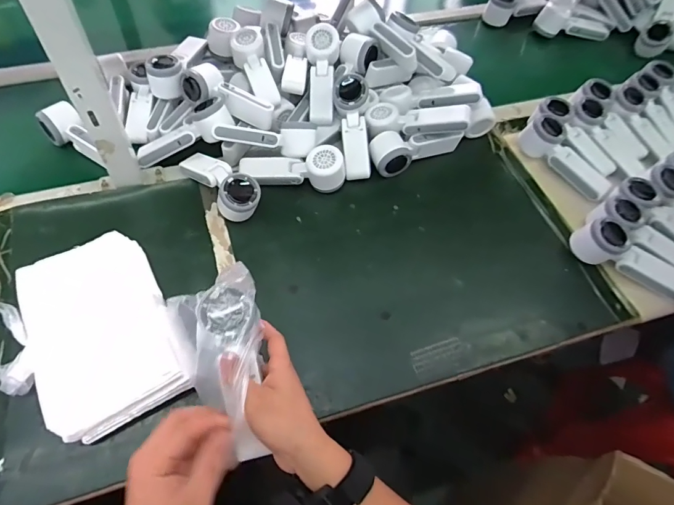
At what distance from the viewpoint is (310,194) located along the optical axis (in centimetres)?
65.0

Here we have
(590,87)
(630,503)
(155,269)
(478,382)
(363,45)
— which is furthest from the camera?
(478,382)

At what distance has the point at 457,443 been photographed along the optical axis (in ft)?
4.114

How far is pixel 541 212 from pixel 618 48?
0.572m

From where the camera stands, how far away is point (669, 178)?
66.2 centimetres

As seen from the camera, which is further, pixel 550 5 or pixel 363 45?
pixel 550 5

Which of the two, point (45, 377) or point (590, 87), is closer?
point (45, 377)

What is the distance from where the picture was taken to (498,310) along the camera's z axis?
1.906 feet

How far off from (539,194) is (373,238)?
0.993ft

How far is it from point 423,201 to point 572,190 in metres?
0.266

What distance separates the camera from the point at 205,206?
1.997 feet

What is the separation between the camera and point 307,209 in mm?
637

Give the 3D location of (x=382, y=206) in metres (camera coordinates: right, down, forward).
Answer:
(0.070, -0.073, 0.659)

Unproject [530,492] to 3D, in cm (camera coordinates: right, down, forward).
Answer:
(34.3, 43.3, 76.7)

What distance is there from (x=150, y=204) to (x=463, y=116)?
0.506 metres

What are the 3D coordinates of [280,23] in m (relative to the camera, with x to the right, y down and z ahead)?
(-0.103, -0.415, 0.727)

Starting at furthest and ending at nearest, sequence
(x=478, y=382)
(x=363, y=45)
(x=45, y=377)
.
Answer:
(x=478, y=382) > (x=363, y=45) > (x=45, y=377)

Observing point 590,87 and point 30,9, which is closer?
point 30,9

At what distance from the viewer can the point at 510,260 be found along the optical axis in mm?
626

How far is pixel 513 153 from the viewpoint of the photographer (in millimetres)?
759

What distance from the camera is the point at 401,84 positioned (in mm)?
739

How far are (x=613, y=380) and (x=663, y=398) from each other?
500mm

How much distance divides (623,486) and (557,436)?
0.528 ft
